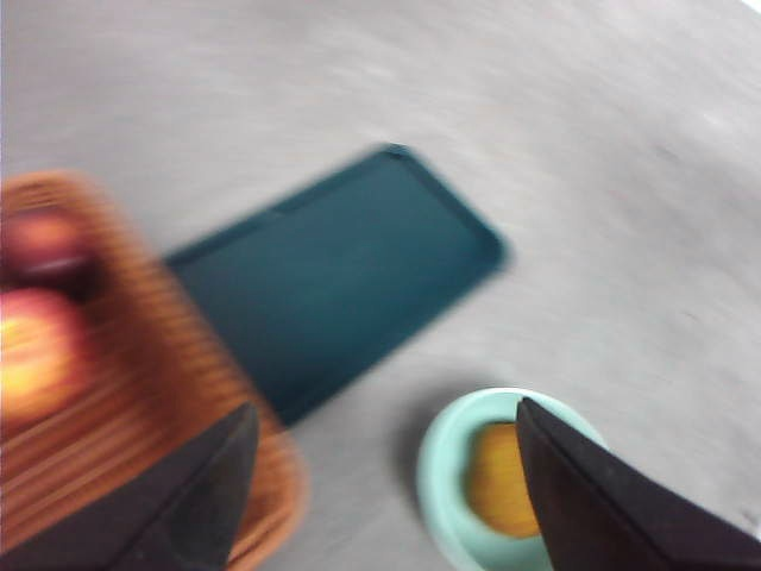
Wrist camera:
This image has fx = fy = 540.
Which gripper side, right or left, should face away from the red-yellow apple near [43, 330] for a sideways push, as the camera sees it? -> Right.
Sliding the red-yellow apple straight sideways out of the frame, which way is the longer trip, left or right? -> Right.
